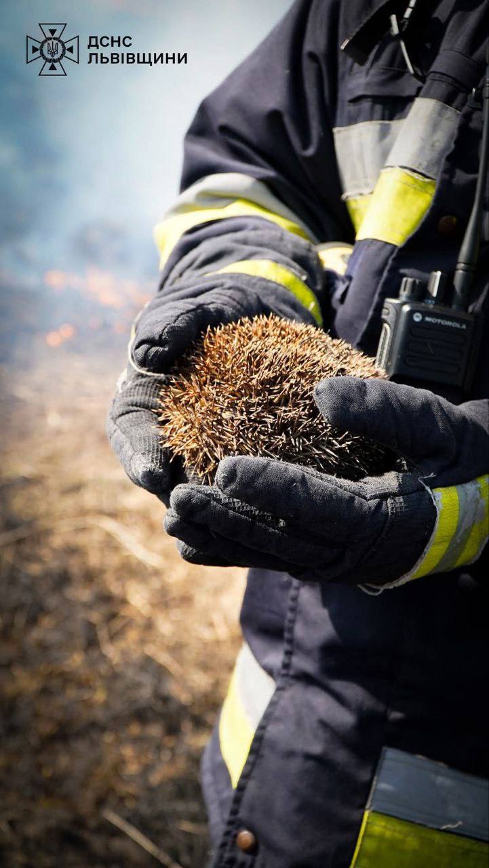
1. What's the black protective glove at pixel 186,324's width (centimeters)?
Around 11.2 centimeters, I'd say.
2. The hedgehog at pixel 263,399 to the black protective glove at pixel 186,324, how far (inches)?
Best guess: 3.1 inches.
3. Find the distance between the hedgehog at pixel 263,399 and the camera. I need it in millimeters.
That's 529 millimeters.
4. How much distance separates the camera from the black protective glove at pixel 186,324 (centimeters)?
Depth: 56.4 centimeters.
